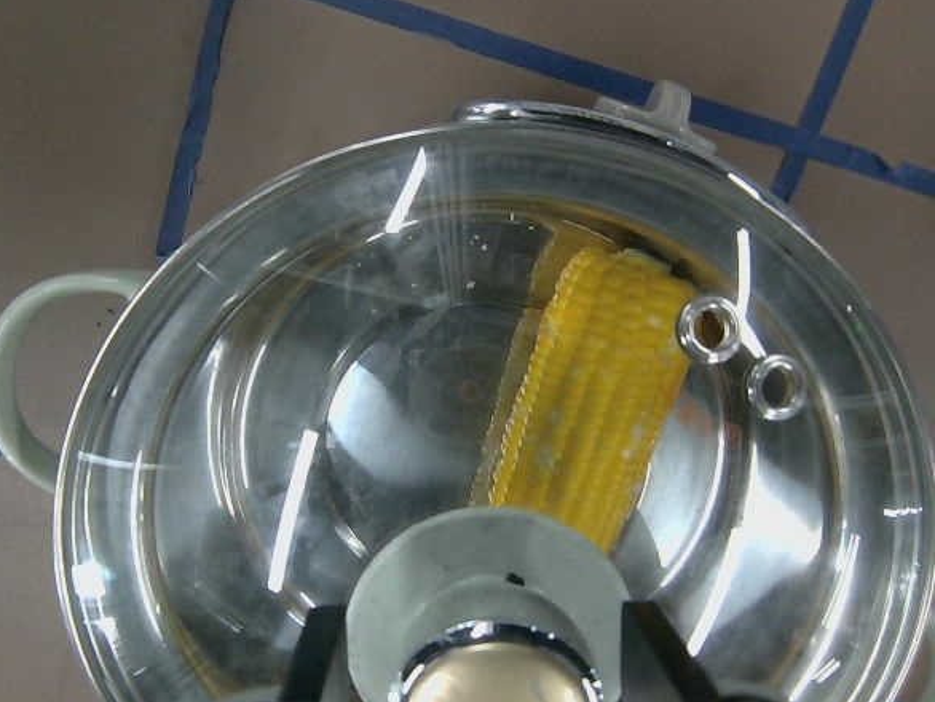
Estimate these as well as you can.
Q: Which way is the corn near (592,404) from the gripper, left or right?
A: For the corn near (592,404), it's right.
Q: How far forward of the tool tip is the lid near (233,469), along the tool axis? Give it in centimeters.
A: 9.6 cm from the fingertips.
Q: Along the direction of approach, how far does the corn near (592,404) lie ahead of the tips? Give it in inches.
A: 3.1 in ahead.
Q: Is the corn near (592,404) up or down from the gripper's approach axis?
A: The gripper should go up.
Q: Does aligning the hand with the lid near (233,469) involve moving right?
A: No.
